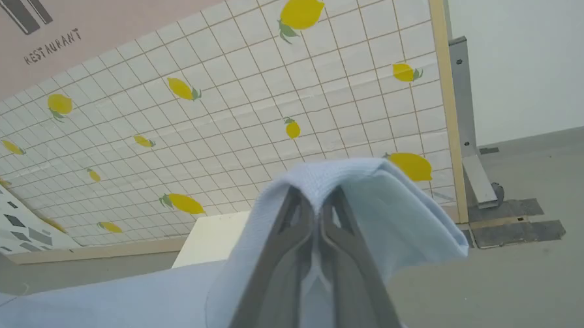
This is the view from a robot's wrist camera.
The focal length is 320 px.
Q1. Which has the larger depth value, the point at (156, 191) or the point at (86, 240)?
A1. The point at (86, 240).

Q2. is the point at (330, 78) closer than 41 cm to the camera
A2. No.

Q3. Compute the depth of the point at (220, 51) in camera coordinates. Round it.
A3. 57 cm.

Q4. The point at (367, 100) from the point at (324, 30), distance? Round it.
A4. 14 cm.

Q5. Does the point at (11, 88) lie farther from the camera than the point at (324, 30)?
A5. Yes.

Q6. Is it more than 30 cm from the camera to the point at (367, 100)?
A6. Yes.

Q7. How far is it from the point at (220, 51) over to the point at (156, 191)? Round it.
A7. 47 cm.

